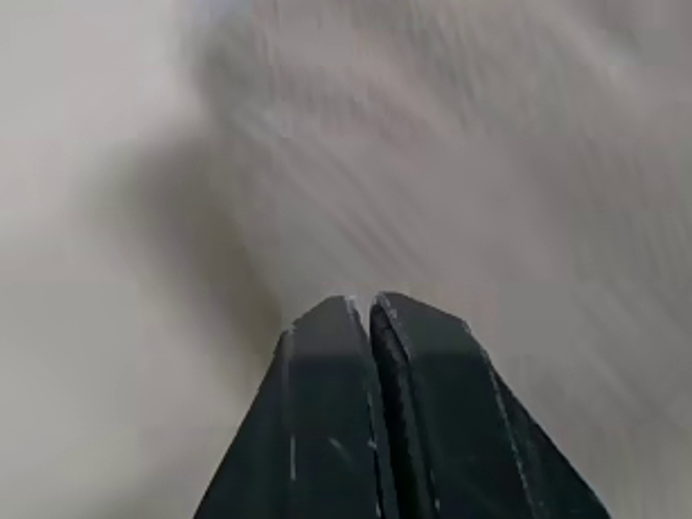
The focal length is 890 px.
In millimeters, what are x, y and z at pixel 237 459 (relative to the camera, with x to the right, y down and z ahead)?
(-9, 16, 70)

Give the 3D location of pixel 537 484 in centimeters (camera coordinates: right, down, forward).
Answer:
(1.4, 1.7, 6.7)

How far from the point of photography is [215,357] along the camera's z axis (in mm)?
147

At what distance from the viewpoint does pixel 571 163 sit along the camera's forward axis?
0.152 meters

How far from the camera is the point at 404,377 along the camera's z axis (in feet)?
0.246

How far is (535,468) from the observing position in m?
0.068

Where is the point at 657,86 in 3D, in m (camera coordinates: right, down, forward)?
(0.056, -0.031, 0.166)

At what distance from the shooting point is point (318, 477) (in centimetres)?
6.6

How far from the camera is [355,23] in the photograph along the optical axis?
0.508 feet

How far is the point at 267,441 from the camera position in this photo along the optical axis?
0.070 metres

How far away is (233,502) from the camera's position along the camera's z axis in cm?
6.6

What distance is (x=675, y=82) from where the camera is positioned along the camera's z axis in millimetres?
168
